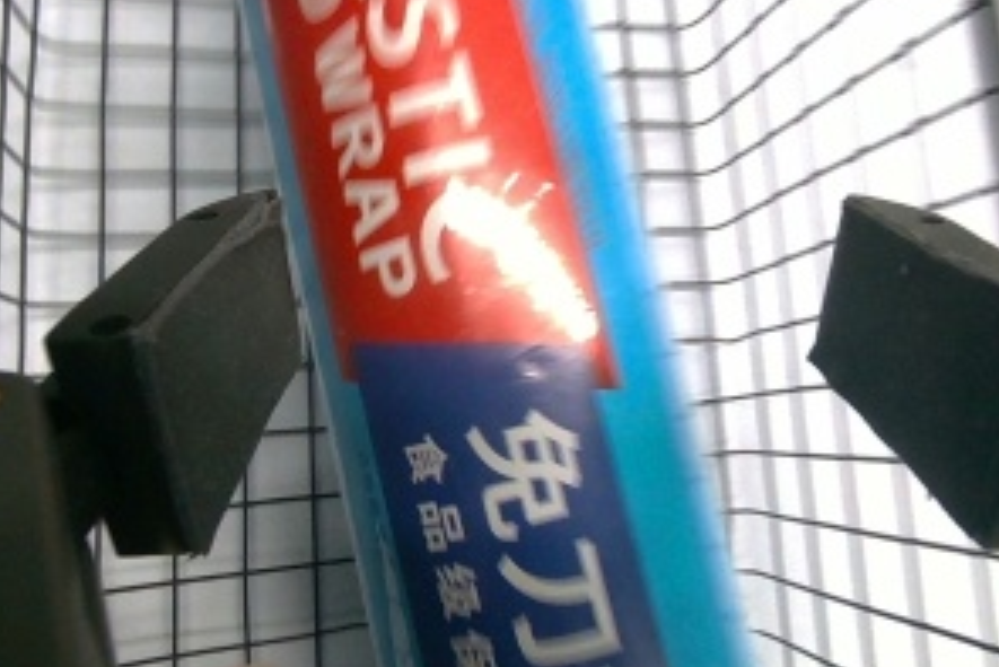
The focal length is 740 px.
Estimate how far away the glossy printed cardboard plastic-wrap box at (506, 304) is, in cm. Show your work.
Actual size ≈ 4.5 cm
Edges: (313, 346), (648, 275)
Apparent size = √((648 - 313)² + (346 - 275)²) = 342 px
Depth = focal length × actual size / apparent size = 740 × 4.5 / 342 = 9.7 cm
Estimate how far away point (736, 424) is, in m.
0.16
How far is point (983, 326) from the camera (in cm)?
7.9
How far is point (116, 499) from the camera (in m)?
0.07
